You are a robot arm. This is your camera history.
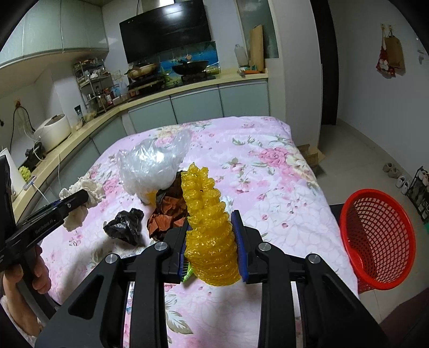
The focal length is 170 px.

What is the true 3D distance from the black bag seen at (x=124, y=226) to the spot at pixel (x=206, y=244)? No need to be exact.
Roughly 179 millimeters in a straight line.

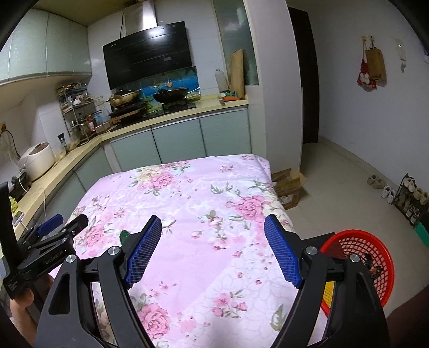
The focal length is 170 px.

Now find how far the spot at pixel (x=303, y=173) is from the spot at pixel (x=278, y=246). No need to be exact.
Best guess: 1697 millimeters.

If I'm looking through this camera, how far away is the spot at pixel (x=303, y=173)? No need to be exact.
About 1531 millimeters.

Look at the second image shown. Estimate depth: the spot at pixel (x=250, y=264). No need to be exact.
I'd say 237 millimeters.

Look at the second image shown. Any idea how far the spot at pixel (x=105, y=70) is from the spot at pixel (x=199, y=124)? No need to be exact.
Somewhere around 1250 millimeters.

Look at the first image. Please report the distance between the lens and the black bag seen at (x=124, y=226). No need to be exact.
It's roughly 205 millimeters from the lens.

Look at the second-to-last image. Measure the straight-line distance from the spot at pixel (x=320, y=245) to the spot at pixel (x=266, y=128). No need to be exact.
Somewhere around 368 millimeters.

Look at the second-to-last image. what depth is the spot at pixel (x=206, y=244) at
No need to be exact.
Looks like 80 millimeters.

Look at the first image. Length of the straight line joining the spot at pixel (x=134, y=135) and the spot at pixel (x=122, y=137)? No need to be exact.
Just about 702 millimeters.

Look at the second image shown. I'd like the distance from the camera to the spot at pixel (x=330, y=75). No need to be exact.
I'd estimate 1417 millimeters.

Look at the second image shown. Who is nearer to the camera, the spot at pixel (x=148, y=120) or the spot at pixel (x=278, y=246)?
The spot at pixel (x=278, y=246) is nearer the lens.

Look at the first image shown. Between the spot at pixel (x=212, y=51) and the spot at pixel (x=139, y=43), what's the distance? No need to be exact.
Best guess: 743 millimeters.

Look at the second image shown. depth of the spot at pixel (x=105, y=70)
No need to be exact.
About 1171 millimeters from the camera.

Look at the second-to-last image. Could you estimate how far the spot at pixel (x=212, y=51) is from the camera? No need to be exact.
That's 1311 millimeters.

